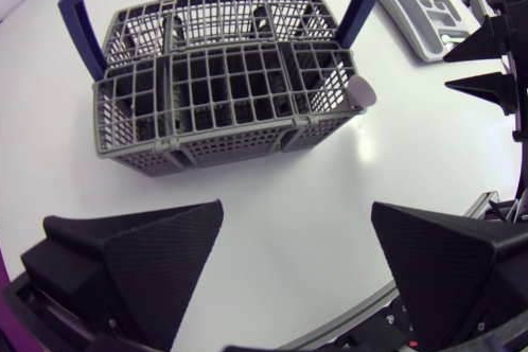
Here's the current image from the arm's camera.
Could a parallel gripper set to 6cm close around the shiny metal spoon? yes
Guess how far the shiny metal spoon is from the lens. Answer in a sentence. Its depth is about 17.2cm.
